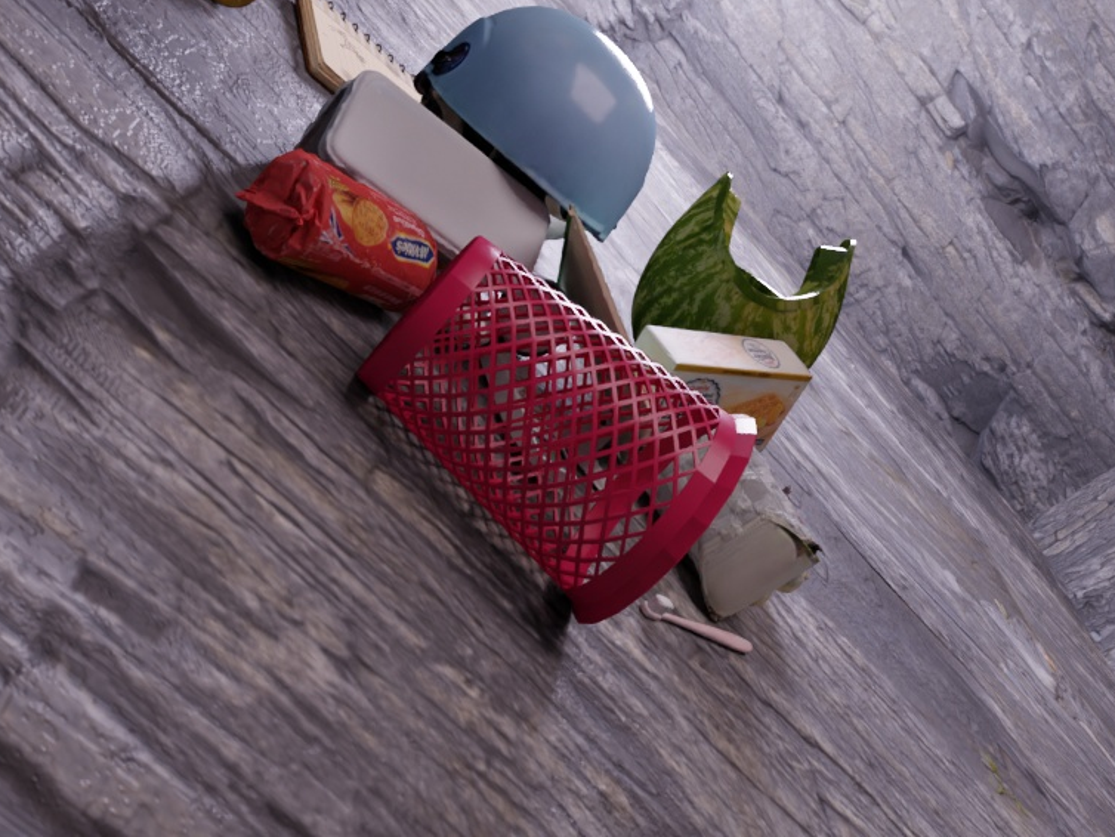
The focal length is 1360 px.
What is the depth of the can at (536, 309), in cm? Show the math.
Edges: (514, 266), (514, 361)
True size across the view ≈ 8.3 cm
Apparent size = 361 - 266 = 95 px
Depth = focal length · true size / apparent size = 1360 · 8.3 / 95 = 118.8 cm
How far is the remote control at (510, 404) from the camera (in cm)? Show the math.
Edges: (523, 348), (523, 466)
True size across the view ≈ 9.5 cm
Apparent size = 466 - 348 = 118 px
Depth = focal length · true size / apparent size = 1360 · 9.5 / 118 = 109.5 cm
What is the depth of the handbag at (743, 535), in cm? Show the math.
Edges: (739, 478), (805, 580)
True size across the view ≈ 10.9 cm
Apparent size = √((805 - 739)² + (580 - 478)²) = 121 px
Depth = focal length · true size / apparent size = 1360 · 10.9 / 121 = 122.5 cm
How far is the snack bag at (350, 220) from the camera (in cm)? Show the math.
Edges: (251, 183), (429, 286)
True size across the view ≈ 14.7 cm
Apparent size = √((429 - 251)² + (286 - 183)²) = 206 px
Depth = focal length · true size / apparent size = 1360 · 14.7 / 206 = 97.0 cm
